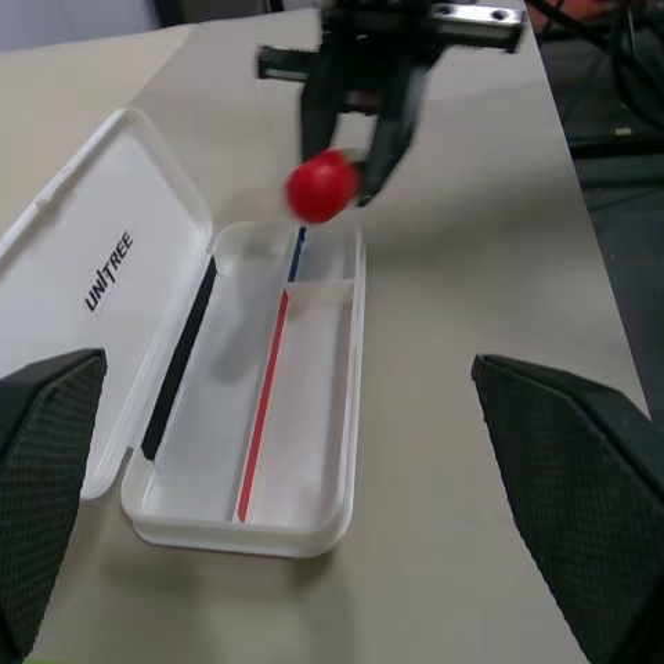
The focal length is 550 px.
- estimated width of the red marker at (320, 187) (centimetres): 3
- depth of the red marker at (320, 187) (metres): 0.21
